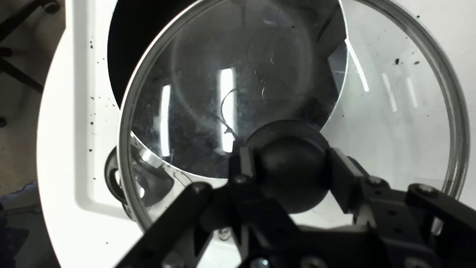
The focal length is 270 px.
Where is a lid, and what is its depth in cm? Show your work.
Location: (265, 72)
Opposite edges: (121, 120), (459, 85)
Apparent size = √((459 − 121)² + (120 − 85)²) = 340 px
Actual size ≈ 24.8 cm
Distance from the camera = focal length × actual size ÷ apparent size = 270 × 24.8 ÷ 340 = 19.7 cm
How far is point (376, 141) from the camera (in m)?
0.358
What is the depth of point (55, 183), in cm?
48.8
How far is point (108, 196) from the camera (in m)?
0.470
